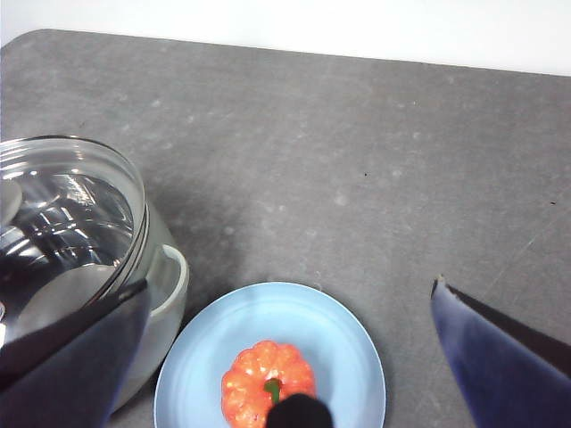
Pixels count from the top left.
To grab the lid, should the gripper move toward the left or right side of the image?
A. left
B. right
A.
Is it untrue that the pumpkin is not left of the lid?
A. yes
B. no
B.
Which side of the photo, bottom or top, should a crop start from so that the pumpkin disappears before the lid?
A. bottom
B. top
A.
